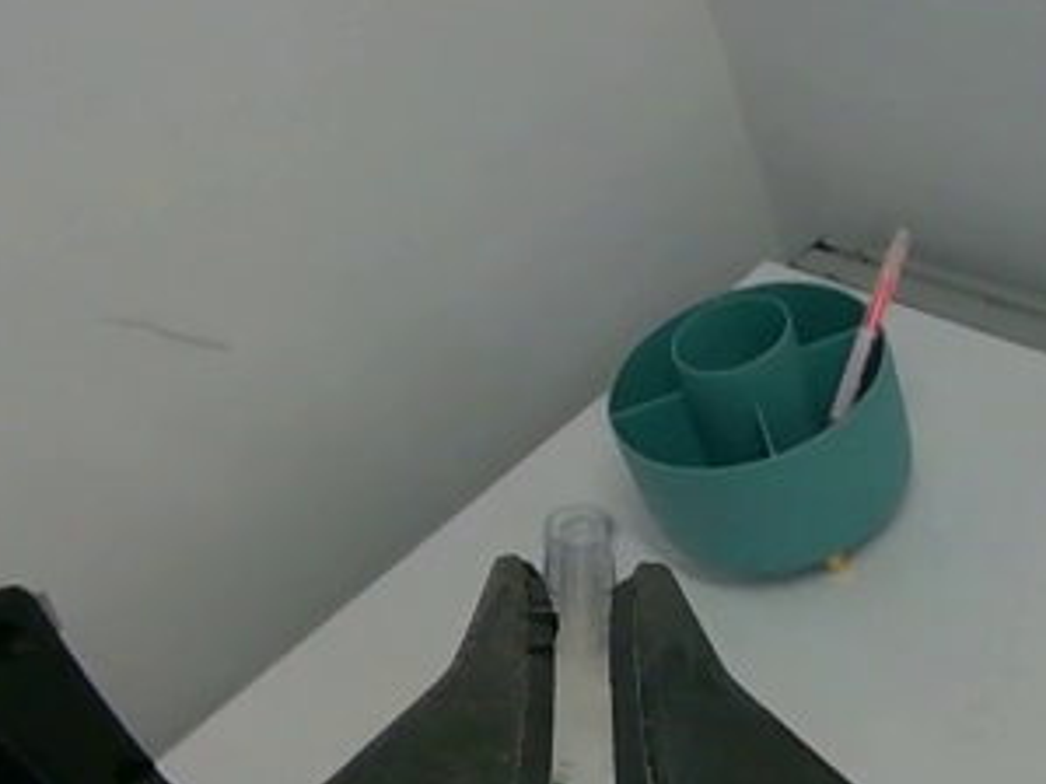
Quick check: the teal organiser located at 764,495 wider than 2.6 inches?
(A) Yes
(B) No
A
